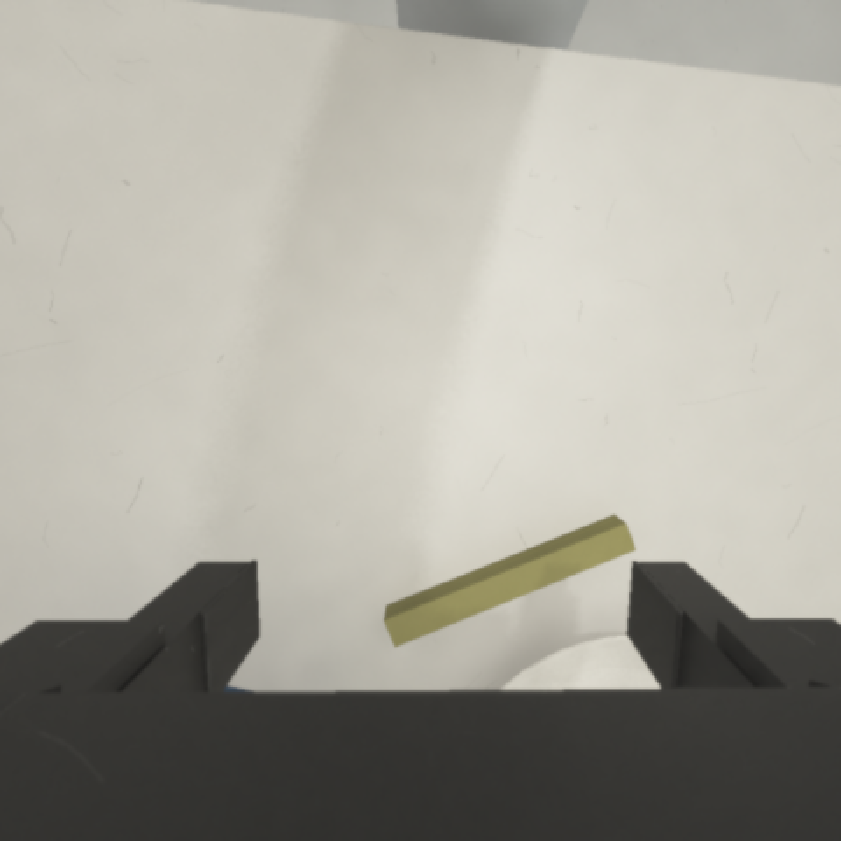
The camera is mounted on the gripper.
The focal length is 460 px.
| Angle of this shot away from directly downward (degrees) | 6 |
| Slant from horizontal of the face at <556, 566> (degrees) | 0 |
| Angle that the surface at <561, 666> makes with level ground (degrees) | 28 |
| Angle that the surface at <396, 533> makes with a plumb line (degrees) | 90 |
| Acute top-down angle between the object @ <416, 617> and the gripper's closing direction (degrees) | 22 |
